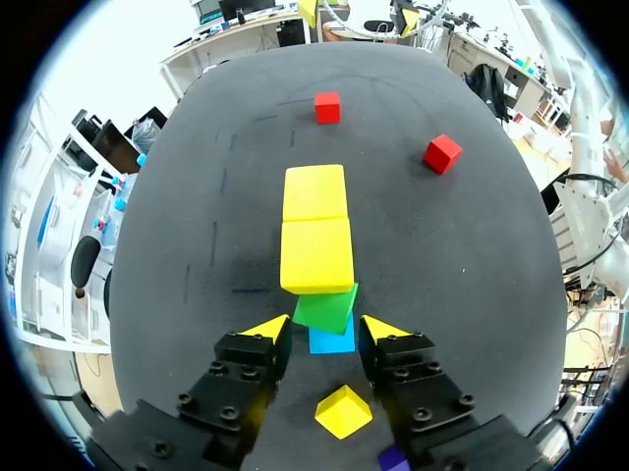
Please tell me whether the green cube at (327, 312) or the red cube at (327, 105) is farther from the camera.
the red cube
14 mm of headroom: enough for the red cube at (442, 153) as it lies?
no
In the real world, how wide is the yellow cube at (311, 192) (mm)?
approx. 29 mm
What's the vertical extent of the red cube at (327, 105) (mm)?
approx. 31 mm
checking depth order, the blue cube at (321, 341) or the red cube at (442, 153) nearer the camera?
the blue cube
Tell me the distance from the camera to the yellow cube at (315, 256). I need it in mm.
approx. 86 mm
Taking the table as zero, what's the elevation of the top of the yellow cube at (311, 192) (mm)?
approx. 89 mm
